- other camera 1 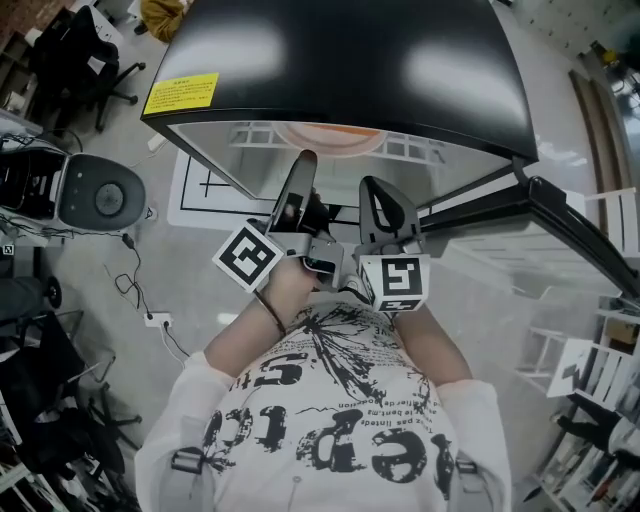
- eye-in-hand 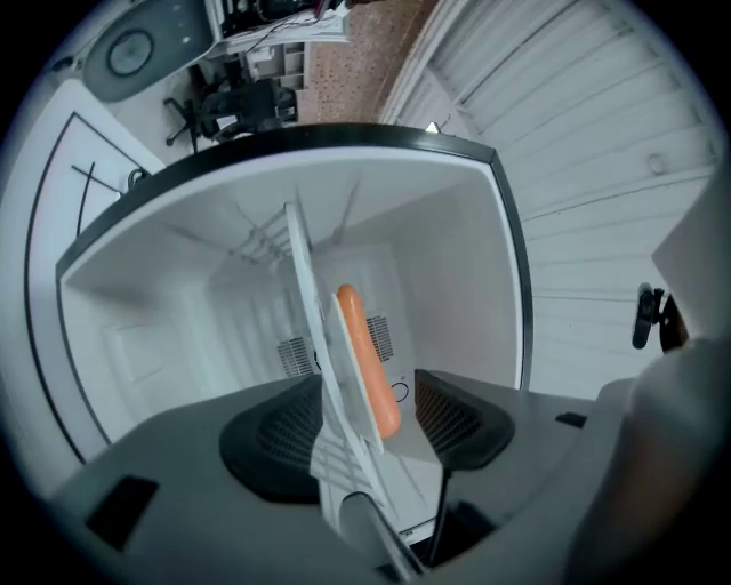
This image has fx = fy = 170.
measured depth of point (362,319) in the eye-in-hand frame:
6.6 inches.
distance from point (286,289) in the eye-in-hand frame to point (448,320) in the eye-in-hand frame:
9.7 inches.
